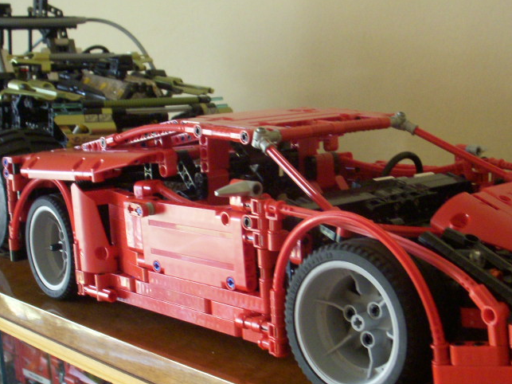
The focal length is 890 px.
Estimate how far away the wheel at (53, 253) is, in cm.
60.6
